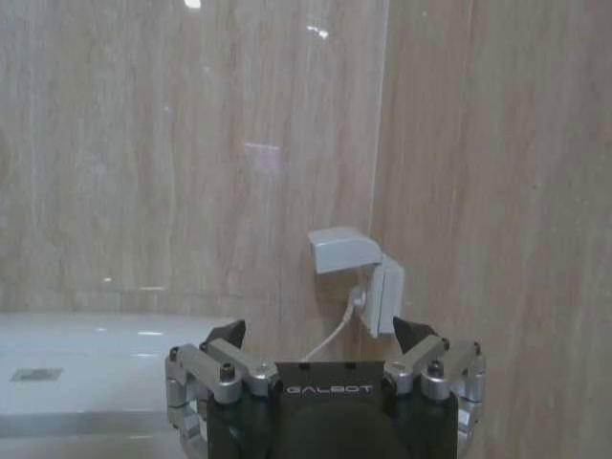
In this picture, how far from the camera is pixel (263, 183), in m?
About 0.574 m
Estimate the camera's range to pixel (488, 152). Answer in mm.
About 336 mm
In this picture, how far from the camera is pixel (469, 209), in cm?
About 35.7 cm
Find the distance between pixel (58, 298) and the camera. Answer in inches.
About 20.7 in
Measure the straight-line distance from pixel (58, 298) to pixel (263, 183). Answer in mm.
About 384 mm
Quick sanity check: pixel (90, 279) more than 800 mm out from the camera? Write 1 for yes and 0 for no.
0
